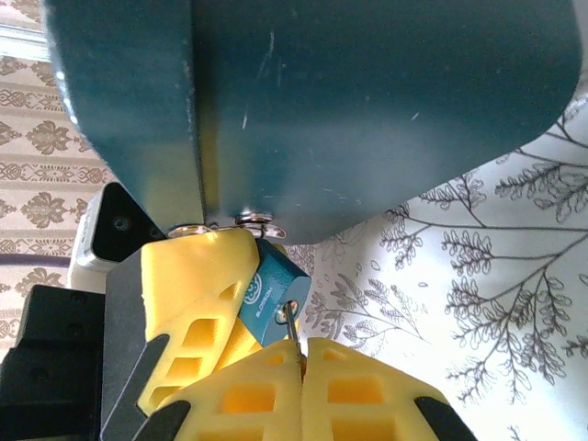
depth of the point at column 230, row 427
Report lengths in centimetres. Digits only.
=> 6.0
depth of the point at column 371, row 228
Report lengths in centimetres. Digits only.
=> 15.4
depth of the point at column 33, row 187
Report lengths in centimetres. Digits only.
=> 66.8
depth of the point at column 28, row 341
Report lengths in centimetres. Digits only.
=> 12.3
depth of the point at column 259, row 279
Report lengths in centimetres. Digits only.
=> 10.7
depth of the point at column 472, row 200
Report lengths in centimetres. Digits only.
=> 10.4
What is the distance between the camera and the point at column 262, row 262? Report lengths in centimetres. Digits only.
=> 10.9
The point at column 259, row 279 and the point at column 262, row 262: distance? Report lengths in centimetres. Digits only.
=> 0.5
